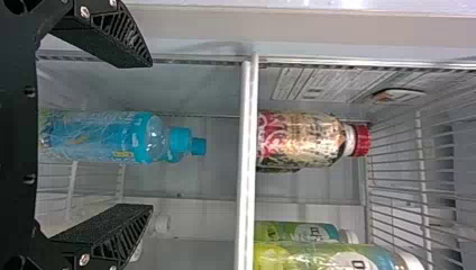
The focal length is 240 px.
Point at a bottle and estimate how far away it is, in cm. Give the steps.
Pixel: (304, 140)
Edges: (313, 167), (315, 114)
Size in pixels = √((315 − 313)² + (167 − 114)²) = 53 px
Actual size ≈ 5.7 cm
Distance = focal length × actual size / size in pixels = 240 × 5.7 / 53 = 25.8 cm
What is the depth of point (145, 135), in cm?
28.0
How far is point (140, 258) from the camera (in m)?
0.56
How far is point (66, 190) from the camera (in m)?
0.38
